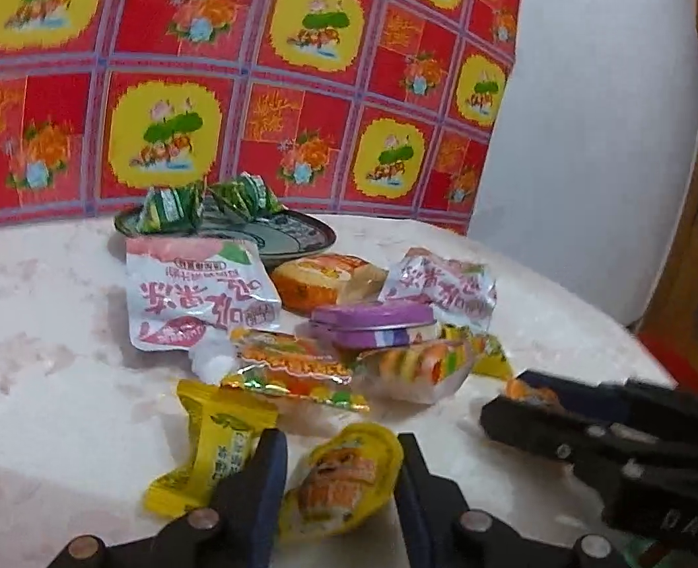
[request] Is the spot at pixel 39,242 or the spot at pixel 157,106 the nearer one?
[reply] the spot at pixel 39,242
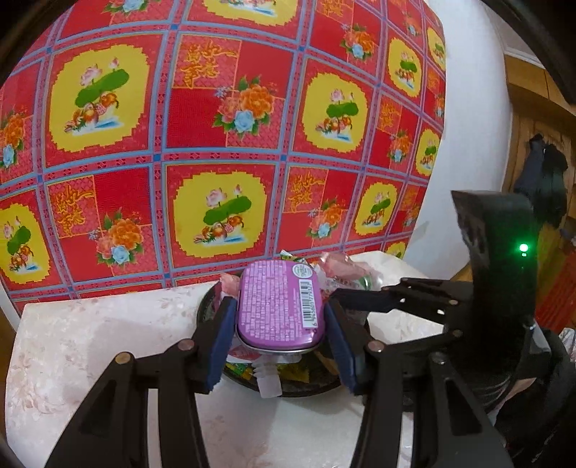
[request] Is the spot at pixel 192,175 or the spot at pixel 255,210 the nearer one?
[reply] the spot at pixel 192,175
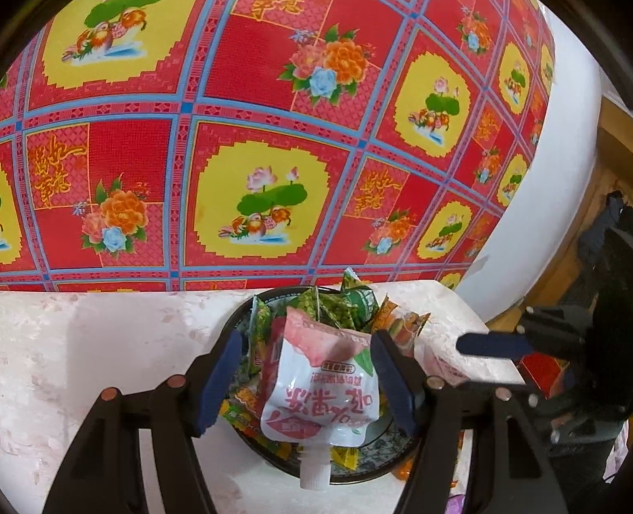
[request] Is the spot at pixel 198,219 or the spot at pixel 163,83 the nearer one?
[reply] the spot at pixel 163,83
